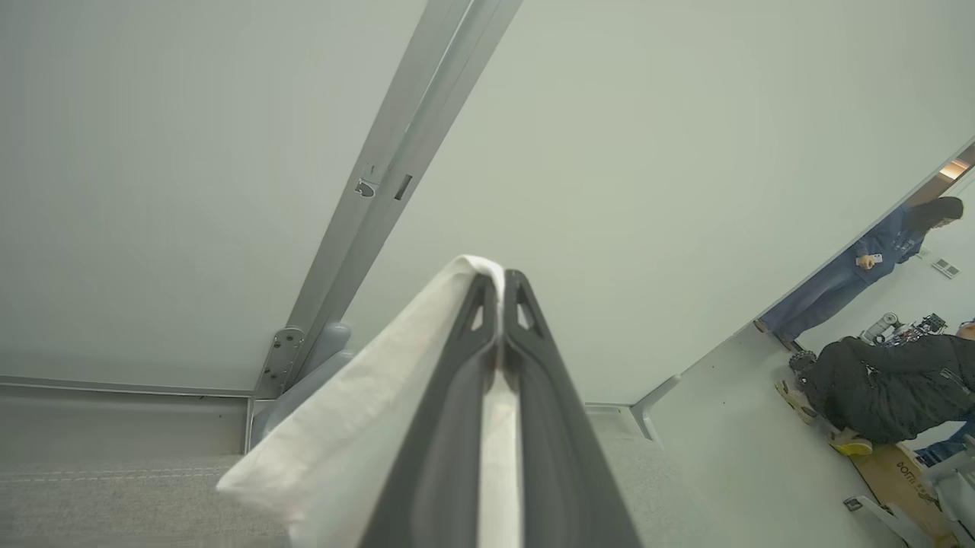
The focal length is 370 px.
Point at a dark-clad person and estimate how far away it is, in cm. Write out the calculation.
Pixel: (883, 388)
Endpoints: (874, 346), (887, 443)
Size in pixels = √((887 − 874)² + (443 − 346)²) = 98 px
True size ≈ 53.0 cm
Depth = focal length × true size / size in pixels = 370 × 53.0 / 98 = 200.1 cm
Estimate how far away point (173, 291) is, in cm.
41.9
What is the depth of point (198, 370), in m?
0.515
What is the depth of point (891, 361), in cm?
197.6
